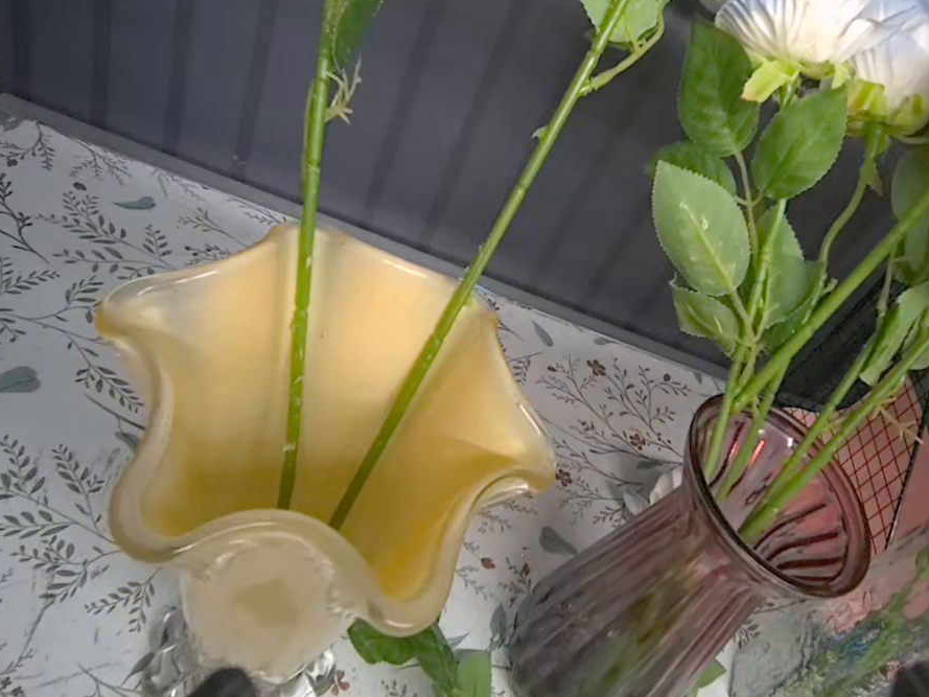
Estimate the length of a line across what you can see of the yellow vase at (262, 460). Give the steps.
Real size ≈ 13.0 cm
Endpoints: (109, 517), (508, 370)
Size in the image = √((508 - 109)² + (517 - 370)²) = 425 px
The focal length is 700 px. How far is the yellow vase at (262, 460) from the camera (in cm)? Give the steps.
Distance = focal length × real size / size in the image = 700 × 13.0 / 425 = 21.4 cm
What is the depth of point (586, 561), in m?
0.39
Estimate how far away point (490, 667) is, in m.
0.42
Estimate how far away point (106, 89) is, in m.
0.56
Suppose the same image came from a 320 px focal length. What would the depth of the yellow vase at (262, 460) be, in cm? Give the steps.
Distance = focal length × real size / size in the image = 320 × 13.0 / 425 = 9.8 cm
